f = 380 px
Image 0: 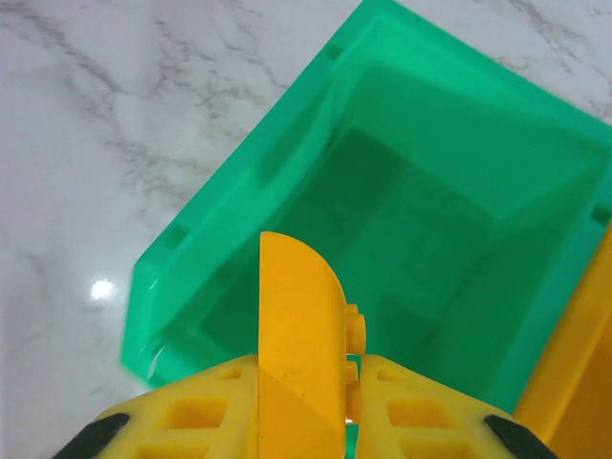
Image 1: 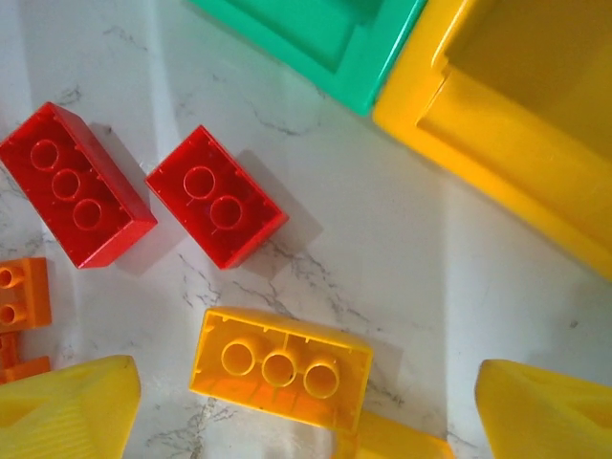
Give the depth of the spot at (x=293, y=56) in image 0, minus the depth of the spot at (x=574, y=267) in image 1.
9 centimetres
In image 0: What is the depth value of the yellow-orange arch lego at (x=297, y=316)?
approx. 8 centimetres
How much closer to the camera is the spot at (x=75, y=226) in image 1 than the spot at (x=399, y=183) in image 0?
6 centimetres
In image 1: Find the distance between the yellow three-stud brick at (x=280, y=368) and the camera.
approx. 14 centimetres
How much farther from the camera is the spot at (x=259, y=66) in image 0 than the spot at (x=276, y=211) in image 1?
9 centimetres
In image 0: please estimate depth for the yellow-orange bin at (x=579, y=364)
approx. 11 centimetres
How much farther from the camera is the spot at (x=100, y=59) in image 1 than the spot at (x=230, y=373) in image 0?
10 centimetres
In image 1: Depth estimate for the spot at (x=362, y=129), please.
approx. 16 centimetres
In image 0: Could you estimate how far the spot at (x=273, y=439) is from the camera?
approx. 7 centimetres
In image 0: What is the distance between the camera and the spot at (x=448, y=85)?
approx. 15 centimetres
